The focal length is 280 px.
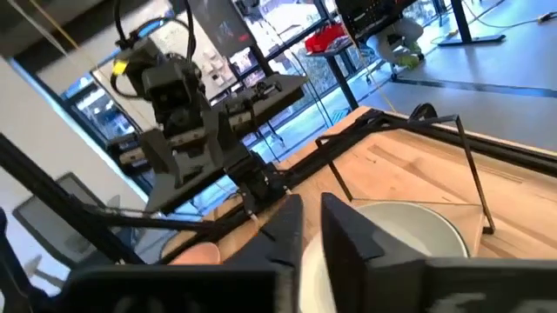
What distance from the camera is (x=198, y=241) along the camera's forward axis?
2.428 ft

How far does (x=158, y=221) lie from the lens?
676 millimetres

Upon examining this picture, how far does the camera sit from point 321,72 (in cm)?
348.5

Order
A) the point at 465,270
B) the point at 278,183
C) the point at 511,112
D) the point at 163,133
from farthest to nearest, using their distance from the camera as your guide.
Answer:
the point at 511,112
the point at 278,183
the point at 163,133
the point at 465,270

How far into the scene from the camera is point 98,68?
9.601 ft

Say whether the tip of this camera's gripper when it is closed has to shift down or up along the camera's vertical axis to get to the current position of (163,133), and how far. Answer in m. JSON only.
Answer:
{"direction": "up", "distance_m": 0.048}

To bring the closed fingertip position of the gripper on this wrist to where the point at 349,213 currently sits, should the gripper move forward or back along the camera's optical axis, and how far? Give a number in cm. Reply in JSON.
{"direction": "back", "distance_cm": 2.4}

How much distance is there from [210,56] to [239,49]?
215.9 centimetres

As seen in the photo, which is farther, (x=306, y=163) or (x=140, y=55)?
(x=306, y=163)

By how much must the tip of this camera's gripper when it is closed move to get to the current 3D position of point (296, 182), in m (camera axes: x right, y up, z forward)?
(0.021, -0.046, 0.620)

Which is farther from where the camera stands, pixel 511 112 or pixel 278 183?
pixel 511 112

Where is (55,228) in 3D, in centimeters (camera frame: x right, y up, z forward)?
(-163.7, -51.0, 199.5)

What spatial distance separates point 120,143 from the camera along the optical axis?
33.9cm

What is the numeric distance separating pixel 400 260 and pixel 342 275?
0.020m

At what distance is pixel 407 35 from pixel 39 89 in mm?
3989

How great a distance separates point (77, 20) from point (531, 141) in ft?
12.881

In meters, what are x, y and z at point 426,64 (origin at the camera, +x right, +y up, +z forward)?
(1.609, 1.041, 3.165)

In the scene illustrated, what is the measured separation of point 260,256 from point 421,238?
1.092 feet

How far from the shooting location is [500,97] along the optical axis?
2.042 meters

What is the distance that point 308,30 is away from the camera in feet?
11.007

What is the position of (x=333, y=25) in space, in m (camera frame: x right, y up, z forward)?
(0.452, 1.198, 2.565)

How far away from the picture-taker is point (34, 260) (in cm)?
179.2

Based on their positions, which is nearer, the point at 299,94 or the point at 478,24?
the point at 299,94

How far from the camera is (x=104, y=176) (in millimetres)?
3189

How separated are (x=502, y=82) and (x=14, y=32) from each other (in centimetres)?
437.3

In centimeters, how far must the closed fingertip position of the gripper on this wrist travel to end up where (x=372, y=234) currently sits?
4.0

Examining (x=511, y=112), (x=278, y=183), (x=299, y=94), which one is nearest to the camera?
(x=278, y=183)
